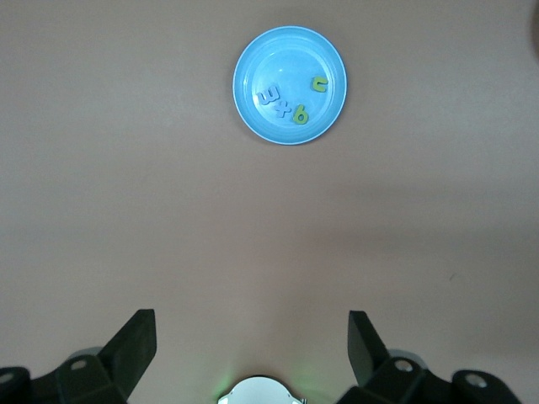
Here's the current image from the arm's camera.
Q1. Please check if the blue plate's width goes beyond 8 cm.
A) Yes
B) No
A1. A) Yes

